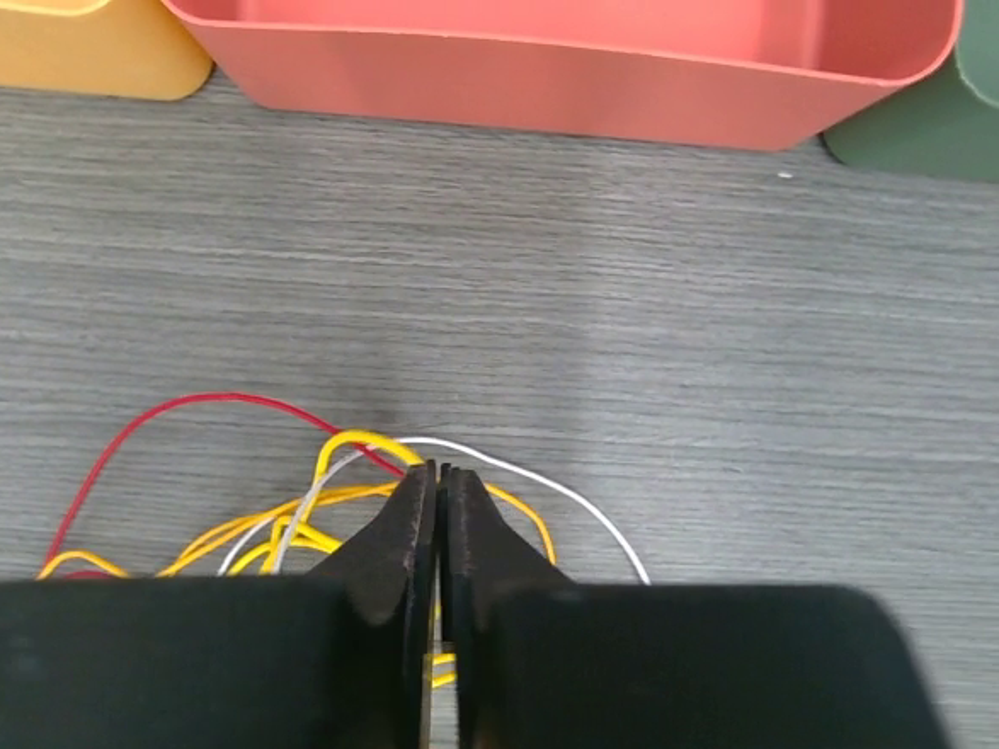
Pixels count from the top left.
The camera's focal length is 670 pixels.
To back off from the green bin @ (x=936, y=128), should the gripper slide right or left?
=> left
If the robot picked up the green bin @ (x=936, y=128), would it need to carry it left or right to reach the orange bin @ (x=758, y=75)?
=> left
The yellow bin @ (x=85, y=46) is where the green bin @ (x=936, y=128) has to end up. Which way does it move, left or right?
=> left
